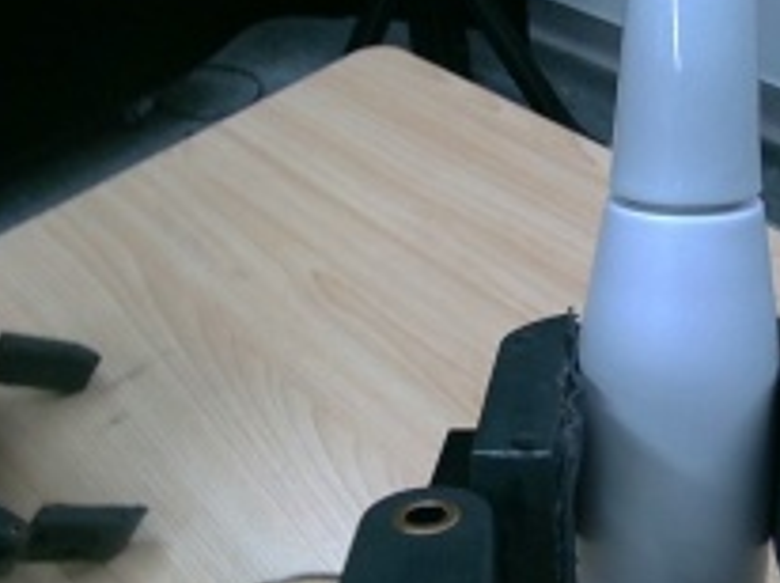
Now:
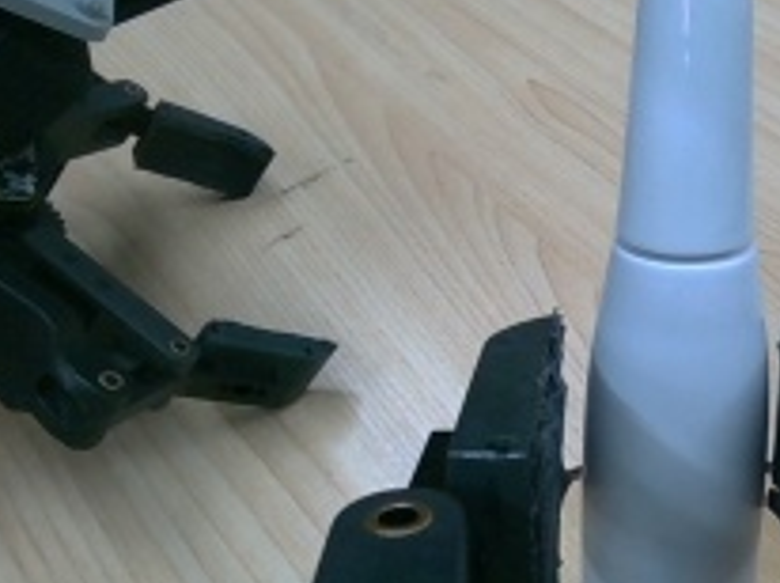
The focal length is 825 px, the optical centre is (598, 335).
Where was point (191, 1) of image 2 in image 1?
[36, 224]
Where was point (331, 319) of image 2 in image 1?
[149, 485]
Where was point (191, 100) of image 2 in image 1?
[36, 314]
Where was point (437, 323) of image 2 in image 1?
[234, 480]
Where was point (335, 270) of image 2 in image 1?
[153, 445]
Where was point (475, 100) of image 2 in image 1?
[269, 292]
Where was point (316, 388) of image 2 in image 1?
[137, 540]
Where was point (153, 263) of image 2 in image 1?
[4, 453]
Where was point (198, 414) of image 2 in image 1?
[40, 573]
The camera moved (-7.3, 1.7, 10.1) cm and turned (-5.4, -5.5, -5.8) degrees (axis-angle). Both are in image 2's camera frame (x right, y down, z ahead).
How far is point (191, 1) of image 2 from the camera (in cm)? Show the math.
Match in image 1: (36, 224)
Lens distortion: small
With the camera's turn undone = (36, 224) rotated by (5.4, 5.5, 5.8) degrees = (153, 102)
Shift in y = 102 - 1 = 101 px
Pixels from centre = 102 - 335 = -233 px
Depth = (focal length × move down - pixels from centre × move ahead) / shift = (825 × 1.7 - (-233) × 10.1) / 101 = (1402.5 - (-2353.3)) / 101 = 3755.8 / 101 = 37.2 cm
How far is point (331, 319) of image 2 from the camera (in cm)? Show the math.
Match in image 1: (149, 485)
Lens distortion: small
With the camera's turn undone = (149, 485) rotated by (5.4, 5.5, 5.8) degrees = (242, 361)
Shift in x = 242 - 331 = -89 px
Pixels from centre = 242 - 598 = -356 px
Depth = (focal length × move right - pixels from centre × move ahead) / shift = (825 × (-7.3) - (-356) × 10.1) / (-89) = (-6022.5 - (-3595.6)) / (-89) = -2426.9 / (-89) = 27.3 cm
